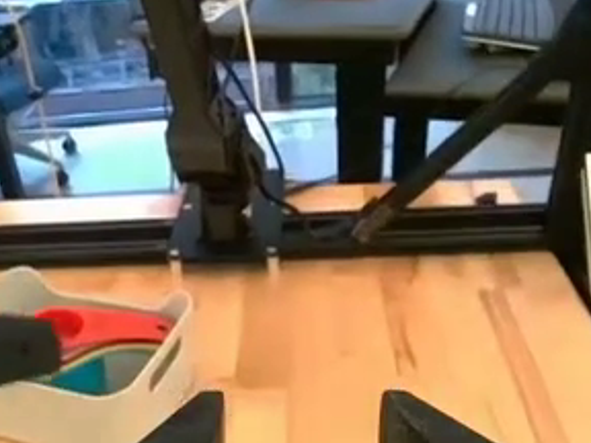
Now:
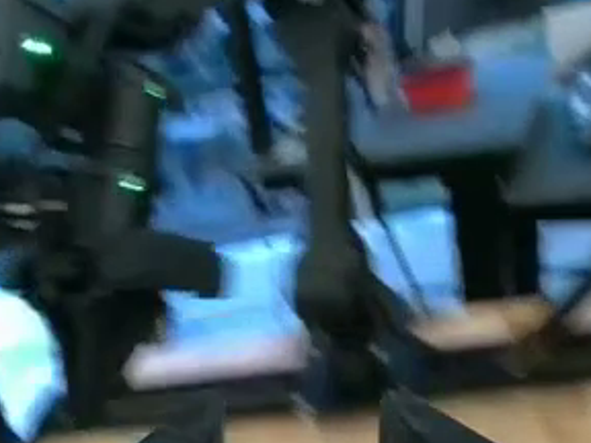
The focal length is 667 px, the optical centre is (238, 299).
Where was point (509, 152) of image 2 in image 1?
[396, 40]
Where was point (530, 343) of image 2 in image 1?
[381, 215]
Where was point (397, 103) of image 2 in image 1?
out of view
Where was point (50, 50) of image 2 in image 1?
moved
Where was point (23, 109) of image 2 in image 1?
moved
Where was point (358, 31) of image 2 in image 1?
out of view
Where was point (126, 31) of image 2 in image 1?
moved
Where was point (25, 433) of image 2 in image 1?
out of view
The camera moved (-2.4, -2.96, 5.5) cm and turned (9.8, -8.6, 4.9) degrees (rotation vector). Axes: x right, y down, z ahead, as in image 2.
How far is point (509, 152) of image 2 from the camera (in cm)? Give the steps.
Same point in image 1: (396, 40)
Lens distortion: small
Corrected for the turn = (396, 40) rotated by (-9.8, 8.6, -4.9) degrees = (477, 139)
Shift in x = 477 - 509 = -32 px
Pixels from centre = 477 - 238 = 239 px
Depth = (focal length · move right - pixels from centre · move ahead) / shift = (667 · (-2.4) - 239 · 5.5) / (-32) = (-1600.8 - 1314.5) / (-32) = -2915.3 / (-32) = 91.1 cm
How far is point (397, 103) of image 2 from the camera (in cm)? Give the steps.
Same point in image 1: out of view, so can't triangulate
Depth ≈ 121.4 cm
